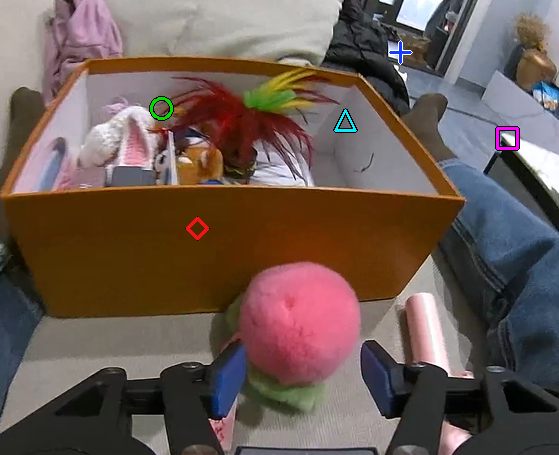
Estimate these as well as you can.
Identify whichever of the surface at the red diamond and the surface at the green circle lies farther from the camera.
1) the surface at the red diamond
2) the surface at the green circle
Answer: 2
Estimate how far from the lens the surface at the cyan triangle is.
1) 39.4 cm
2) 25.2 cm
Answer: 1
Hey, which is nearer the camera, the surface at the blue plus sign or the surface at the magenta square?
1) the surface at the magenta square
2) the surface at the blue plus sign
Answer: 1
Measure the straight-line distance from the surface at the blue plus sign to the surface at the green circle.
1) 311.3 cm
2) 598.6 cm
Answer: 1
